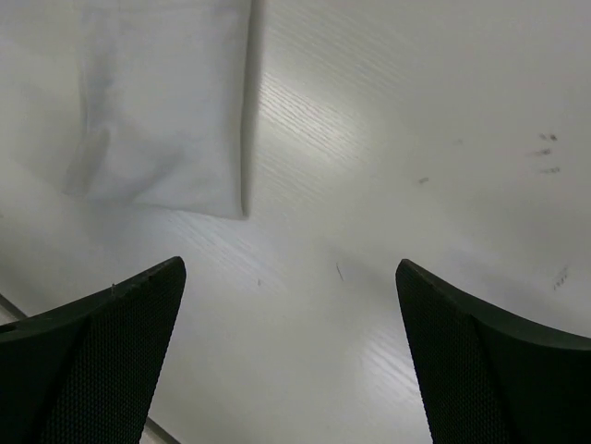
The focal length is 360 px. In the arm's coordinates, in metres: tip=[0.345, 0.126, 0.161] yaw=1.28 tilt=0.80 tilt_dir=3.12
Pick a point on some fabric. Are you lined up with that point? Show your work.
Fabric: at (162, 60)
Where the gripper would land if lowered vertically: (345, 224)
Offset right in the picture ≈ -0.157 m
Offset up in the picture ≈ 0.136 m
Picture right, in the arm's axes = (cos(yaw), sin(yaw)) = (cos(1.28), sin(1.28)) = (0.287, 0.958)
Picture up, in the arm's axes = (-sin(yaw), cos(yaw)) = (-0.958, 0.287)
Move = offset right × picture right + offset up × picture up = -0.157 × (0.287, 0.958) + 0.136 × (-0.958, 0.287) = (-0.175, -0.111) m
Target = tip + move = (0.345, 0.126) + (-0.175, -0.111) = (0.170, 0.015) m
Distance to move = √((-0.175)² + (-0.111)²) = 0.207 m
Lined up (within 0.02 m)? 0.207 ≥ 0.02, so no
